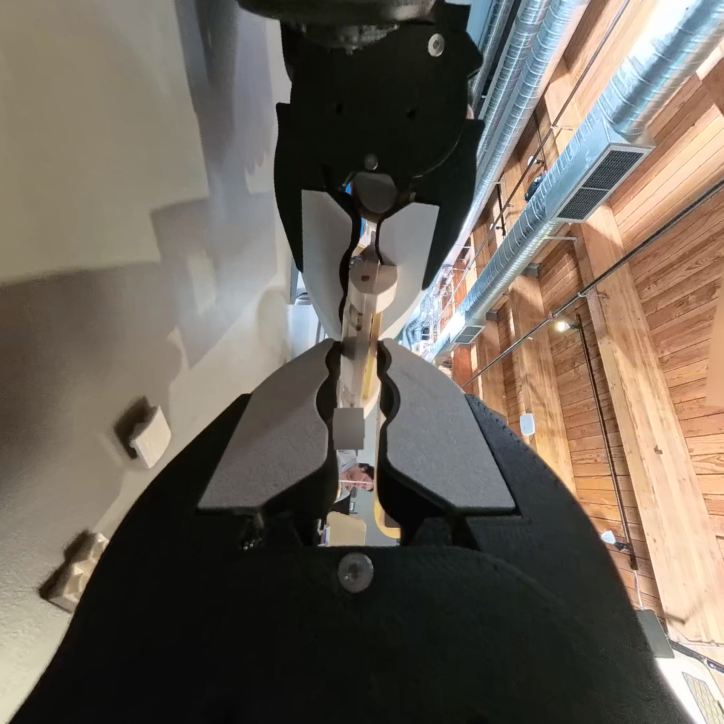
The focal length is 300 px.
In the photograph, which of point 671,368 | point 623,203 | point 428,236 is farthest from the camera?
point 623,203

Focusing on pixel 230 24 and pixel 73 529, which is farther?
pixel 230 24

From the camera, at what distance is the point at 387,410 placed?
0.104 m

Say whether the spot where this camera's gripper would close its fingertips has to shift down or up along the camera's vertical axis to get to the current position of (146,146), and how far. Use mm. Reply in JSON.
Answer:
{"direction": "up", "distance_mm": 67}

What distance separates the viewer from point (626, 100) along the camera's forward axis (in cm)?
201.7

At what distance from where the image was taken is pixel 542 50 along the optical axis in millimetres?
3560

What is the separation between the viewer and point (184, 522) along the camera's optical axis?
61 mm

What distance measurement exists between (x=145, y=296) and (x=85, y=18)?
0.074 m

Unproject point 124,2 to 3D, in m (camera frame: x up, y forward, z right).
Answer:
(0.110, 0.093, -0.072)

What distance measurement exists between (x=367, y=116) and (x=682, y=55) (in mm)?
2970

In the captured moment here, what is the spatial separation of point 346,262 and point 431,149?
64 mm

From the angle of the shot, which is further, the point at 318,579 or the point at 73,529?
the point at 73,529

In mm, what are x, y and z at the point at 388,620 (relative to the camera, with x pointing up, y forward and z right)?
(-38, 45, 4)

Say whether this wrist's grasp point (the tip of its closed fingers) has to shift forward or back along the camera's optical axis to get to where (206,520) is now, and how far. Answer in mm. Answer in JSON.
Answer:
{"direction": "back", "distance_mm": 83}

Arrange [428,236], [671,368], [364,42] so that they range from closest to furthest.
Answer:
[364,42] → [428,236] → [671,368]

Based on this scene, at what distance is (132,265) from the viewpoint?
104 millimetres

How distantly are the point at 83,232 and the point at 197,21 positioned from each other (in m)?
0.118

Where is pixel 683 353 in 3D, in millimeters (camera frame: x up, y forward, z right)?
(65, 2338, 2478)

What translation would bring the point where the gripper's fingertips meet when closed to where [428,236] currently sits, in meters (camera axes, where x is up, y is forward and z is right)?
(0.052, 0.003, 0.033)

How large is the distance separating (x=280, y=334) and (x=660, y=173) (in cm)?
388.8

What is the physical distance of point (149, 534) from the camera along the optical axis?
2.31 inches

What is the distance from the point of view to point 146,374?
116 millimetres

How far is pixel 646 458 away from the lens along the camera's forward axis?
2229 mm

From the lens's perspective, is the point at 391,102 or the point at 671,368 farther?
the point at 671,368

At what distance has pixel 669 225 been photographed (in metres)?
1.974

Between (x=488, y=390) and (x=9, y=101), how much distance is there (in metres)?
5.355

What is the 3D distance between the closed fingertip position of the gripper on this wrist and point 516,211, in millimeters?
5446
